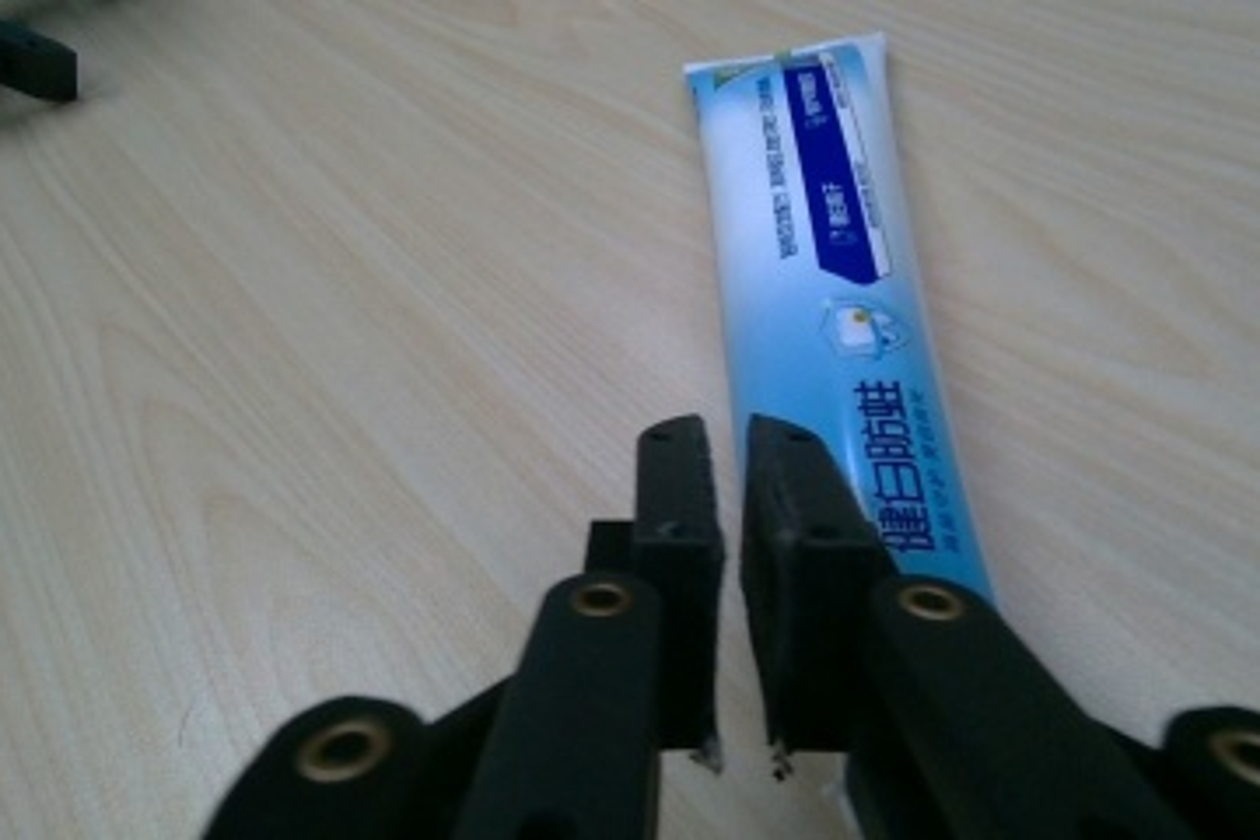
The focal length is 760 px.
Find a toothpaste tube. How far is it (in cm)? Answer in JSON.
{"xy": [820, 285], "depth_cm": 15.1}
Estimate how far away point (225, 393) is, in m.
0.198
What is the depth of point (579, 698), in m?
0.059
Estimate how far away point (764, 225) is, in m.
0.166
